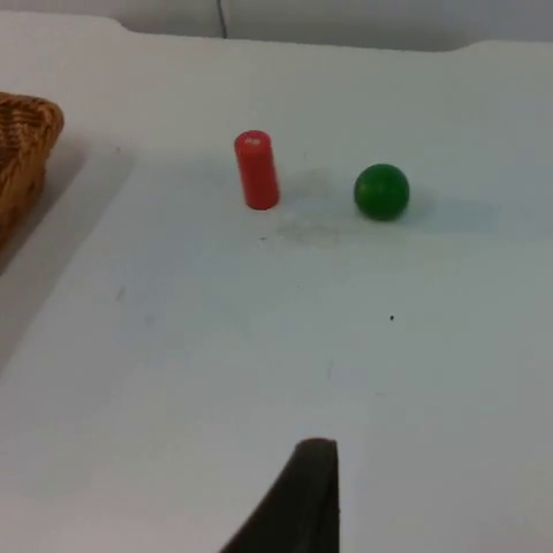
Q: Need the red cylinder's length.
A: 2.5 inches
